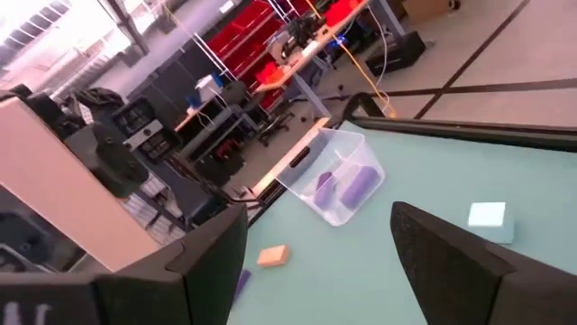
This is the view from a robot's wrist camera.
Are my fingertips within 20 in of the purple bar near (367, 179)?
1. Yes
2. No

1

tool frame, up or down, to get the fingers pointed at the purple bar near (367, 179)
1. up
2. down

2

